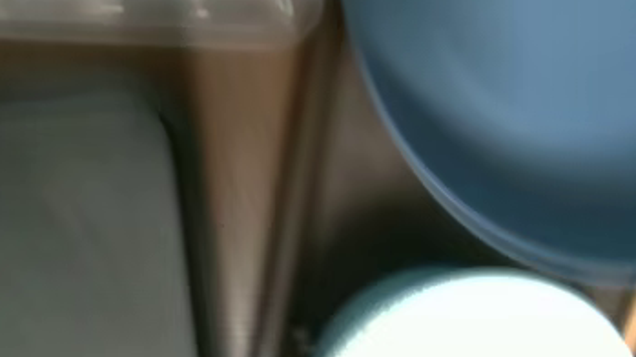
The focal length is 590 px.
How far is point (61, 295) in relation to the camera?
7.99 inches

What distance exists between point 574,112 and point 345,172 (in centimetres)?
9.1

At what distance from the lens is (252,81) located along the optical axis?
20.9 cm

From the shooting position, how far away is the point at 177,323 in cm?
21.3

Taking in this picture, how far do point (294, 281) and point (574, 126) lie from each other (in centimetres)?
12.2

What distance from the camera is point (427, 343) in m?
0.230

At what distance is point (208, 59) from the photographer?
0.671 ft

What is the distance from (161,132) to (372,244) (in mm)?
88

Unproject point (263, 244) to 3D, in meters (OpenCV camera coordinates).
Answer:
(-0.020, 0.025, 0.216)

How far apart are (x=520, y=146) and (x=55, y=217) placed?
0.557ft

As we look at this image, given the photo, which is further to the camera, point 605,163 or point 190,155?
point 605,163

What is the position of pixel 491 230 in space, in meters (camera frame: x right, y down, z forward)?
(0.051, 0.015, 0.178)

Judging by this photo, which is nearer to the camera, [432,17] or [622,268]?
[622,268]

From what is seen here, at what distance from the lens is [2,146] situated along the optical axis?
0.193 metres

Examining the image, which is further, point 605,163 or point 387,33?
point 605,163

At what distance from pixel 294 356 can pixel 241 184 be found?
2.73 inches

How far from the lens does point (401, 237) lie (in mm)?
226

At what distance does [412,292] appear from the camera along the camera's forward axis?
8.56 inches

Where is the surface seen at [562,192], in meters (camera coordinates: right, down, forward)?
(0.087, 0.005, 0.219)

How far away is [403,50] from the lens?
210 millimetres
